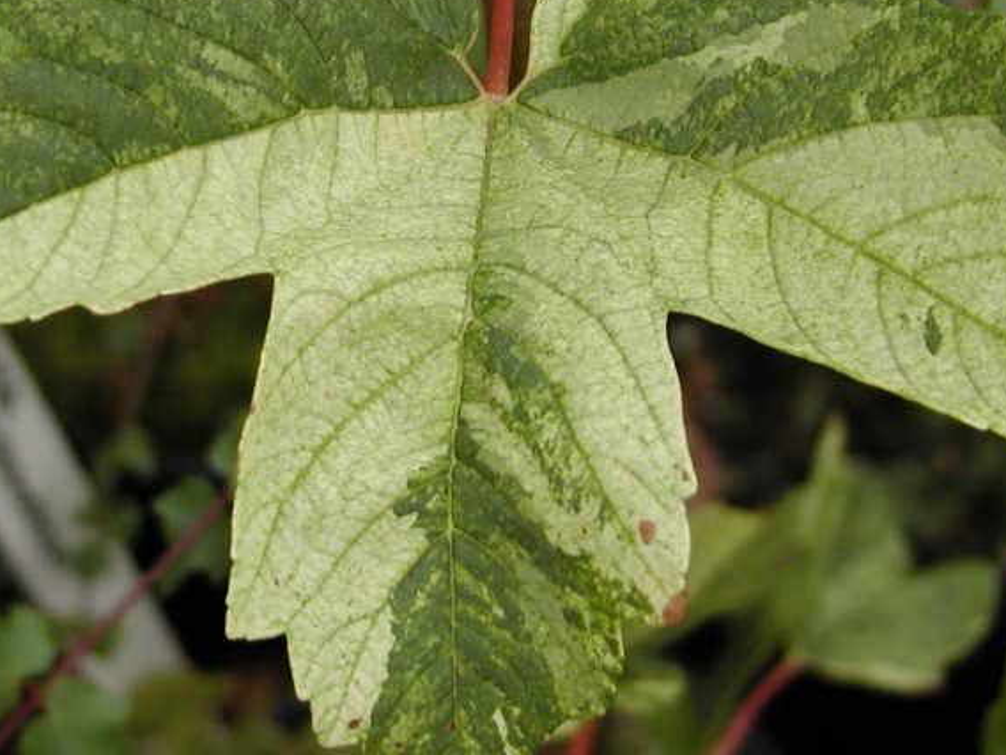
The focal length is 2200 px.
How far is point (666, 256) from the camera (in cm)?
25.0
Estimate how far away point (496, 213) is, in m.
0.252
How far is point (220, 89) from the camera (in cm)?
25.0
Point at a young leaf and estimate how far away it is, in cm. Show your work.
Position in the image: (838, 582)
Endpoints: (693, 529), (983, 631)
Size in pixels = sqrt((983 - 693)^2 + (631 - 529)^2) = 307 px
Physical size: about 5.9 cm
Depth = focal length * physical size / size in pixels = 2200 * 5.9 / 307 = 42.3 cm
